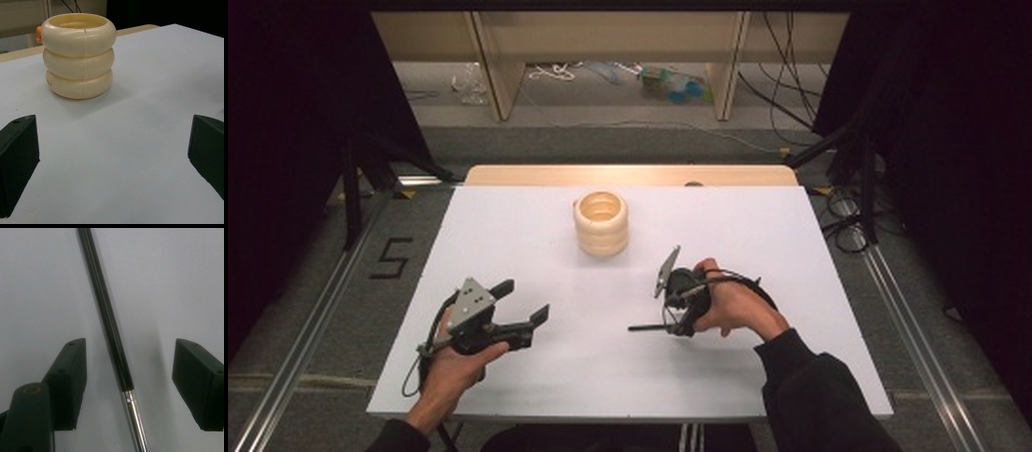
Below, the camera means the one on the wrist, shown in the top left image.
width (the ribbed holder @ (78, 55)): 97 mm
the ribbed holder @ (78, 55) z-depth: 249 mm
